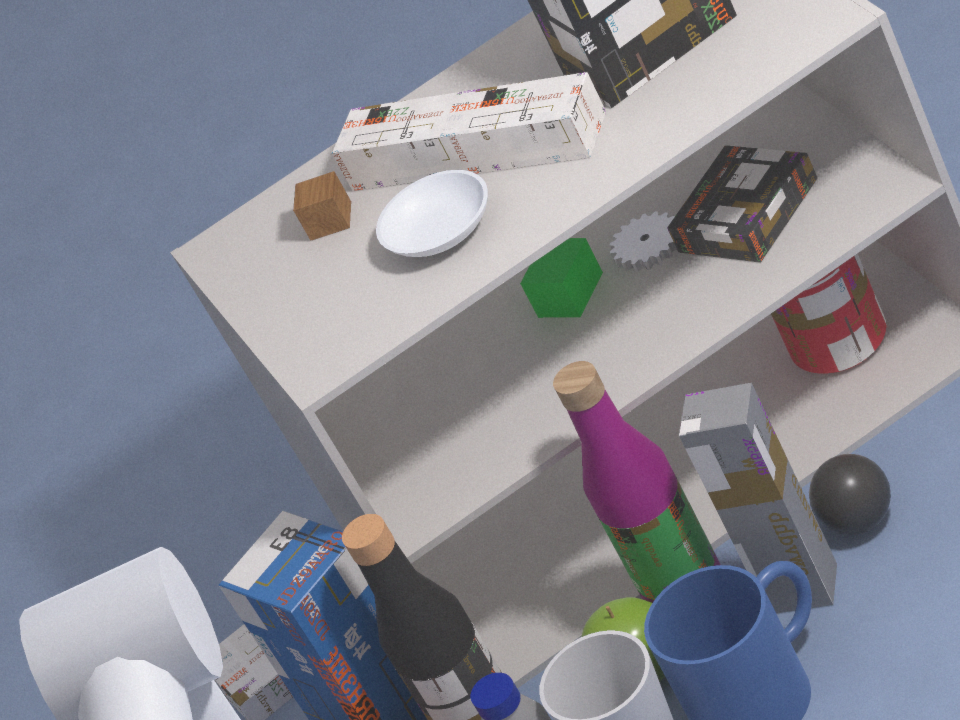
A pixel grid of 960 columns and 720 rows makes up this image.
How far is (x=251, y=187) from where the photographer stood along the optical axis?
2.660m

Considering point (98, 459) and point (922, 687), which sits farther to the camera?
point (98, 459)

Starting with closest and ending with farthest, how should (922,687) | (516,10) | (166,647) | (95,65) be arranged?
(166,647) → (922,687) → (516,10) → (95,65)

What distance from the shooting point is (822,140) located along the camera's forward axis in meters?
2.112

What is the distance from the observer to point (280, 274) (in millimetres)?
1990

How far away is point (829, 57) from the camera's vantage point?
192.8 cm

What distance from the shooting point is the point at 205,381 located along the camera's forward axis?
2.473 metres

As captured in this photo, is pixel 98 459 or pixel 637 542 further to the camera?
pixel 98 459

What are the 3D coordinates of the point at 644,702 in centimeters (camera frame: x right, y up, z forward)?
(10.5, -21.9, 186.4)

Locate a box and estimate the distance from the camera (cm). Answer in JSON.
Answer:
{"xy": [317, 623], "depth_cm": 193.0}

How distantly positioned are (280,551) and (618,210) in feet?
1.267

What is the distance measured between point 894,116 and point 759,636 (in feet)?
1.283

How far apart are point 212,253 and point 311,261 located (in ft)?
0.299

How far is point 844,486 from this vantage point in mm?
2002

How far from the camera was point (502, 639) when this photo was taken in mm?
2094

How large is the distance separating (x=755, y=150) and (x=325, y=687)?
49.4 cm

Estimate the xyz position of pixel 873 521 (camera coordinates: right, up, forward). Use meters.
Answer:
(0.272, -0.112, 2.012)

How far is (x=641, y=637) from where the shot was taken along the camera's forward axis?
6.476 feet
